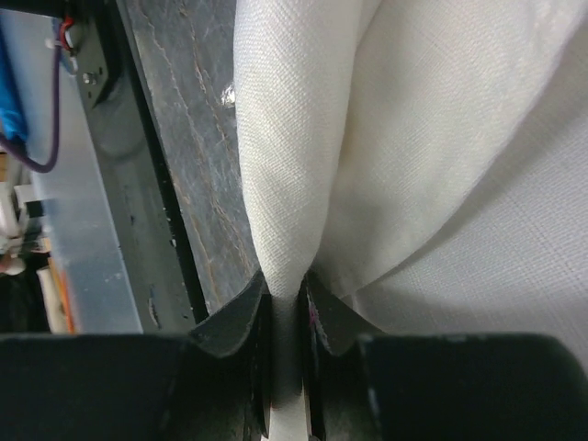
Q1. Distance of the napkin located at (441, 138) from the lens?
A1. around 99 mm

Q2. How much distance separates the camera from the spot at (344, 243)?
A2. around 128 mm

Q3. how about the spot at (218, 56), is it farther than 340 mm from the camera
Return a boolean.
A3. false

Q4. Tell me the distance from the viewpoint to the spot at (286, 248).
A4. around 109 mm

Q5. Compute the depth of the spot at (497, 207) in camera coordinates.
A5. around 94 mm

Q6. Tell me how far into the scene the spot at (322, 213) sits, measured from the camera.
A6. around 109 mm

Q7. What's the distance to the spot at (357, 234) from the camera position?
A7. around 124 mm

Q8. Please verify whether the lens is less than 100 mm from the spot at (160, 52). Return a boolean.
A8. false

